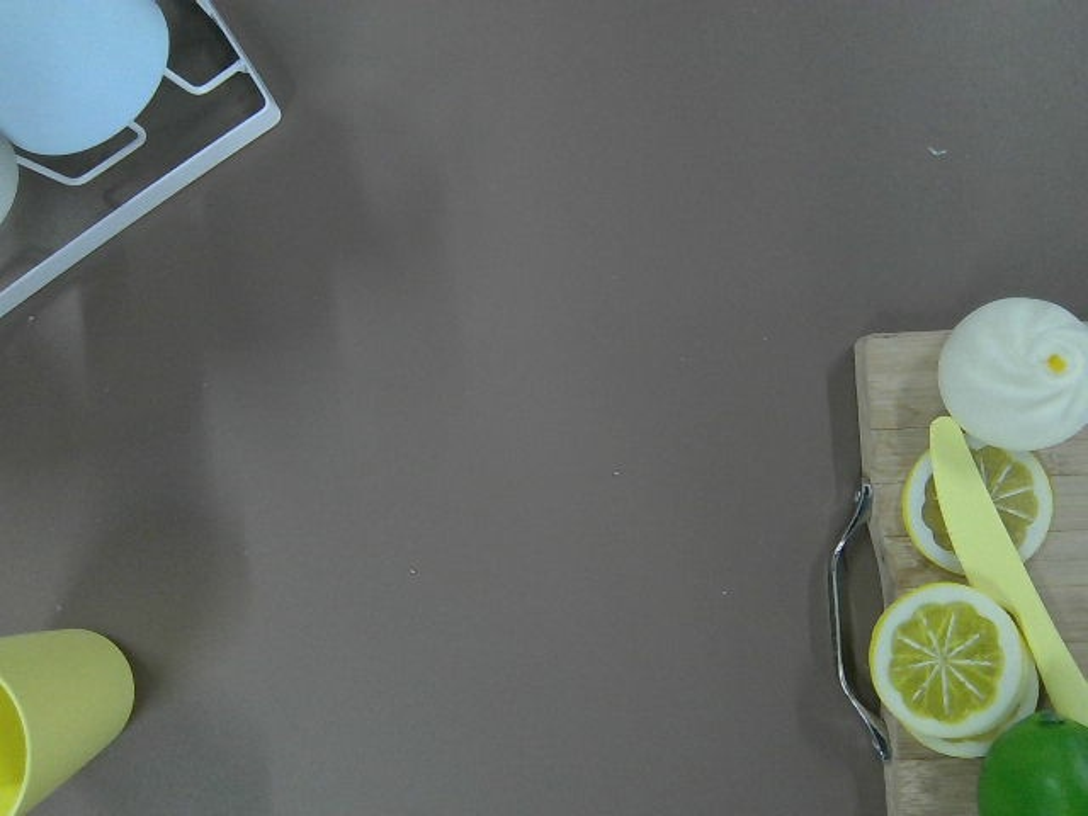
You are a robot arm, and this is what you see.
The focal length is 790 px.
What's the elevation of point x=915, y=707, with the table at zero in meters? It's 0.033 metres up.
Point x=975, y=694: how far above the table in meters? It's 0.033 metres up.
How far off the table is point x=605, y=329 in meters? Its height is 0.000 metres.
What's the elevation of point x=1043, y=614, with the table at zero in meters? It's 0.027 metres up.
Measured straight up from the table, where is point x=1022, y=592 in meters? It's 0.027 metres up.
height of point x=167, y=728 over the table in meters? Its height is 0.000 metres.
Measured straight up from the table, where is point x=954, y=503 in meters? Its height is 0.023 metres.
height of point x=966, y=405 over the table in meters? Its height is 0.036 metres.
